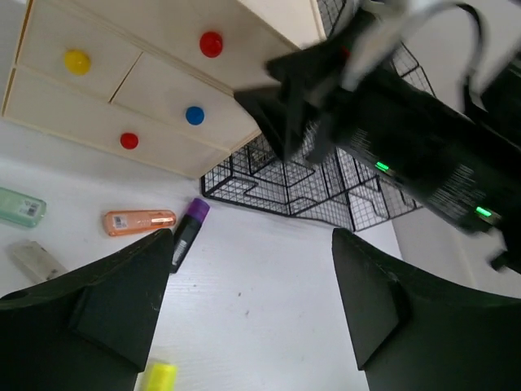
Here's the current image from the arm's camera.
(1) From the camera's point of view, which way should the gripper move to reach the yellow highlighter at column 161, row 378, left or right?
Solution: Left
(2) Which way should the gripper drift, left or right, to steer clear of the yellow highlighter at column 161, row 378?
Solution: Right
